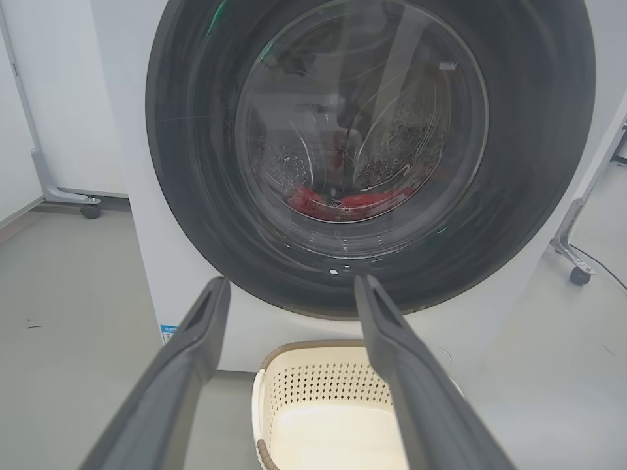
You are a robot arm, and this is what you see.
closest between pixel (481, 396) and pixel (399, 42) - Pixel (399, 42)
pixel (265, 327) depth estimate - 51.0 centimeters
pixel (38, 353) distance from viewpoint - 55.5 centimeters
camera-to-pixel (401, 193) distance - 44.4 centimeters
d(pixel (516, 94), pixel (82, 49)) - 99.5 centimeters
